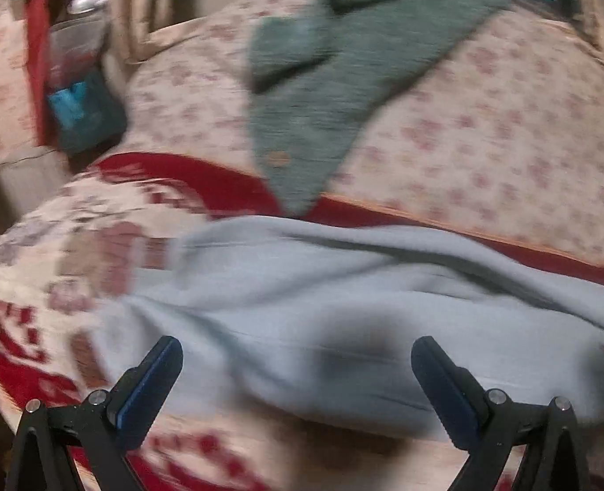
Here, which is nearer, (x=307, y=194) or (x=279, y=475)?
(x=279, y=475)

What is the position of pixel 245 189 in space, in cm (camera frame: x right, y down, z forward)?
(-9.4, -9.6, 44.5)

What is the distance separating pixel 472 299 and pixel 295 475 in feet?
0.921

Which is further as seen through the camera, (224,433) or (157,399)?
(224,433)

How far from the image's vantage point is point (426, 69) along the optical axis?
370 mm

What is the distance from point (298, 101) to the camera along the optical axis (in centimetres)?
39.0

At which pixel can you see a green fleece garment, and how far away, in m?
(343, 64), 0.356 m

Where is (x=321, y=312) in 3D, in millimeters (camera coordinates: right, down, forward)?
(16, 55, 217)

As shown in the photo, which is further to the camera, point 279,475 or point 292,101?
point 292,101

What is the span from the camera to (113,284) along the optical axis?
26.1cm

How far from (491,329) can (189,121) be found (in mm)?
604

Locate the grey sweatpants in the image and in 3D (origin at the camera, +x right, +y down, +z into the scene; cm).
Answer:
(343, 307), at (3.5, 5.1, 21.9)

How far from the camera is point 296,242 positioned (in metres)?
0.341

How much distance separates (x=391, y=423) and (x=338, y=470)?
5.7cm

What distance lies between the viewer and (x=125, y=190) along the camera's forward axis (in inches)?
14.70

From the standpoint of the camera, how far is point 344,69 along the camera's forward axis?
357 millimetres

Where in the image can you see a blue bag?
(80,113)

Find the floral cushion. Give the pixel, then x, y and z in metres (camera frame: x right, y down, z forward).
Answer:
[497, 139], at (0.347, -0.192, 0.361)

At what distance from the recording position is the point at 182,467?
0.153m

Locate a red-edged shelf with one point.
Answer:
(38, 73)

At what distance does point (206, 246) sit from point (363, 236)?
7.59 inches

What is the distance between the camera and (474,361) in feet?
0.617
